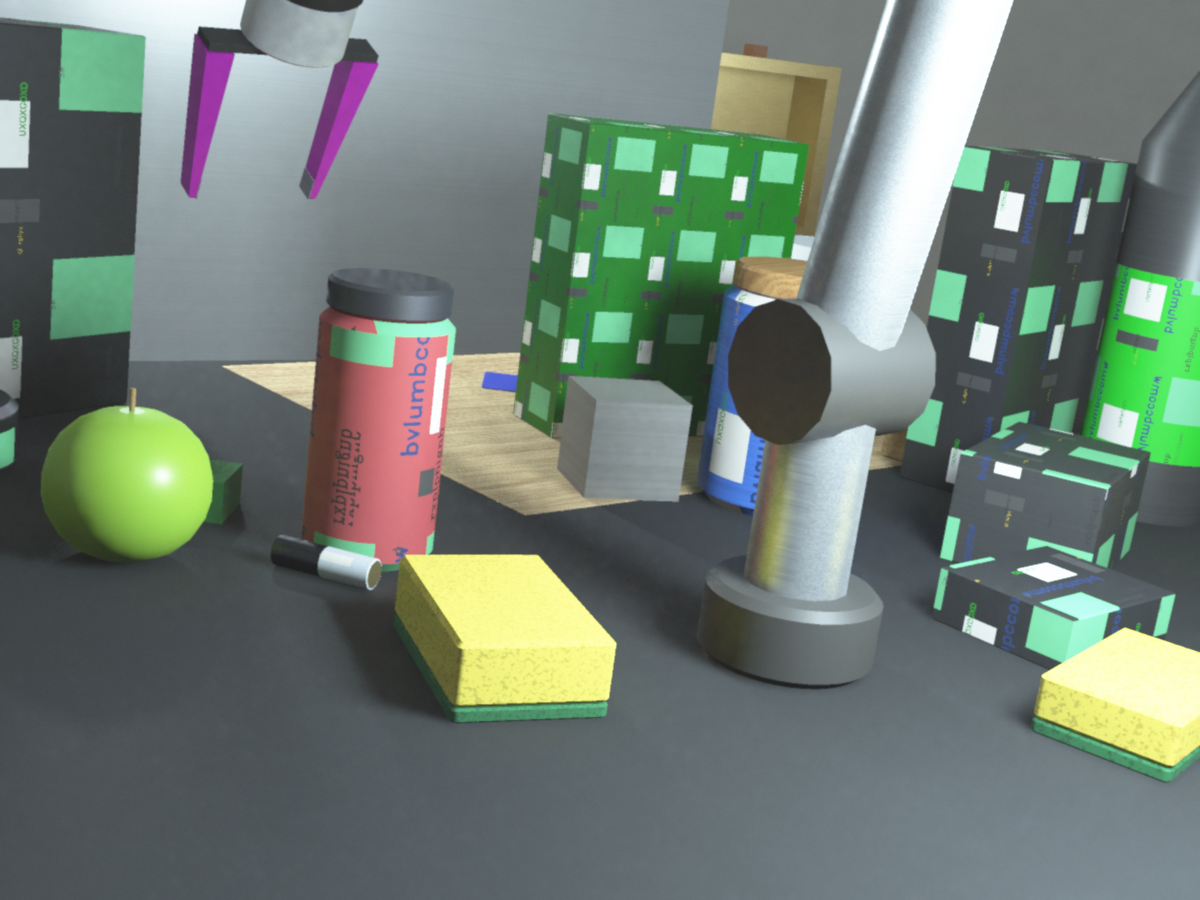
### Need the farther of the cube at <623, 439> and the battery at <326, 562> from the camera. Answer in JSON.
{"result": "cube"}

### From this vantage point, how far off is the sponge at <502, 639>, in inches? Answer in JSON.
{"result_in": 23.0}

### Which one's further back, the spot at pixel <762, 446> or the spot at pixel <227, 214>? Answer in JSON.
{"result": "spot at pixel <227, 214>"}

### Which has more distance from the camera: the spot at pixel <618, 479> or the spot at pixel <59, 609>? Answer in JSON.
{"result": "spot at pixel <618, 479>"}

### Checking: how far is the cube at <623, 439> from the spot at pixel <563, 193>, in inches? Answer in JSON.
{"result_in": 7.5}

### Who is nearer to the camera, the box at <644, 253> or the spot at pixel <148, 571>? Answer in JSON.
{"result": "spot at pixel <148, 571>"}

